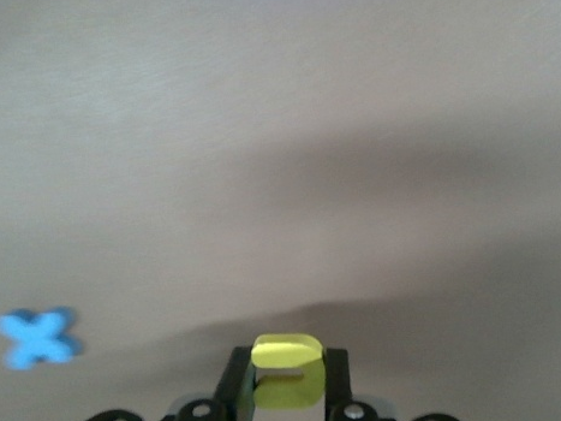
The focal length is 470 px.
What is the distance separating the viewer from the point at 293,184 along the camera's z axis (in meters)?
0.19

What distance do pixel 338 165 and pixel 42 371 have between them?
154mm

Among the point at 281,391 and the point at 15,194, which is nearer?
the point at 281,391

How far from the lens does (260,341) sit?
153mm

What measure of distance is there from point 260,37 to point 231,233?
0.08m

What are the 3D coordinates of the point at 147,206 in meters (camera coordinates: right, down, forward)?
(-0.053, -0.002, 0.193)

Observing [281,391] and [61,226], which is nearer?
[281,391]

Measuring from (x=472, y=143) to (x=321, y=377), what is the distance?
106 millimetres

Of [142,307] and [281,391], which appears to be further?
[142,307]

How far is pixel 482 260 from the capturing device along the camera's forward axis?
18.7 centimetres

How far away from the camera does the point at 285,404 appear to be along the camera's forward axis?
15.0cm

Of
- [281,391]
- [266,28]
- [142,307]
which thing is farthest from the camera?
[142,307]

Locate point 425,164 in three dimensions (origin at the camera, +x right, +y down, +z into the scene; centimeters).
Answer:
(5.8, -1.9, 18.2)

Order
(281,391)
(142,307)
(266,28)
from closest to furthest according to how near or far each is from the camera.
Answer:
(281,391), (266,28), (142,307)

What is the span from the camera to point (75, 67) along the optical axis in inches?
7.29

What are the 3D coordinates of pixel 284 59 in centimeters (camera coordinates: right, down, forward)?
(0.2, -5.8, 17.9)

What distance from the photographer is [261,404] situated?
0.495ft

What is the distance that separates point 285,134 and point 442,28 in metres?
0.07

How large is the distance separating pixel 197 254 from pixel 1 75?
0.10 m

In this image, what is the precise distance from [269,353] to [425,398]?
0.304 ft

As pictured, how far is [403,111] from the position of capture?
0.586 feet

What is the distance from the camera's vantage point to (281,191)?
18.8cm

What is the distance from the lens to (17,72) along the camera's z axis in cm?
18.7
